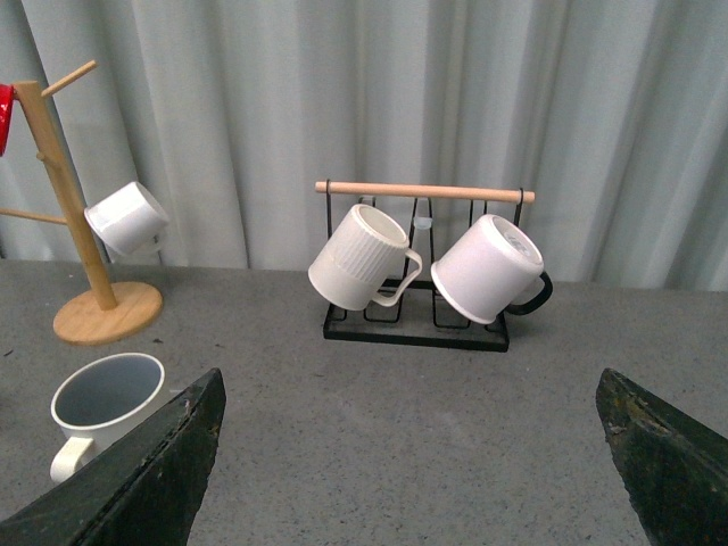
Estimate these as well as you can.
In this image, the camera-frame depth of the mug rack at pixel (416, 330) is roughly 0.572 m.
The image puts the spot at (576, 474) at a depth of 0.397 m.
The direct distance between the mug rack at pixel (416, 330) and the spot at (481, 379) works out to 0.106 m.
